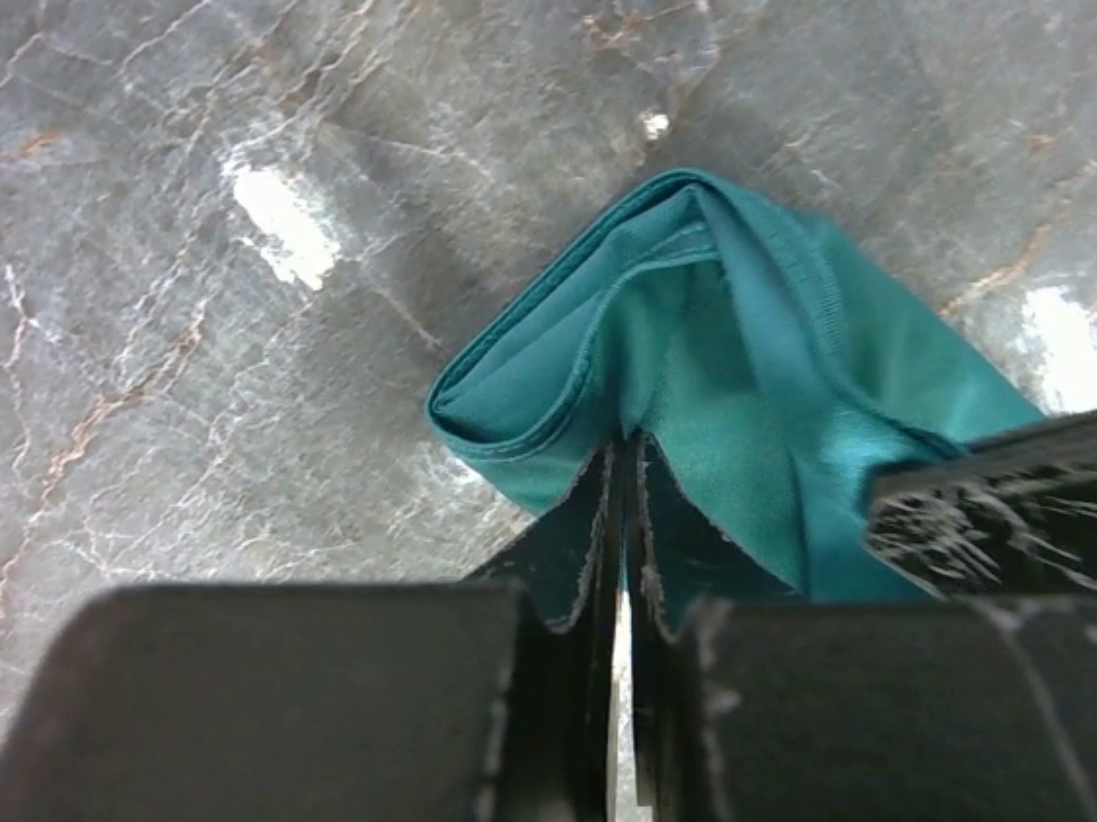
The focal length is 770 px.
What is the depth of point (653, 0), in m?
0.130
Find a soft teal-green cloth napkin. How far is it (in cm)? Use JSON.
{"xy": [716, 320], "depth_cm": 14.4}
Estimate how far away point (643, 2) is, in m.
0.130
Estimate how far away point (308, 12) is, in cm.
11.8
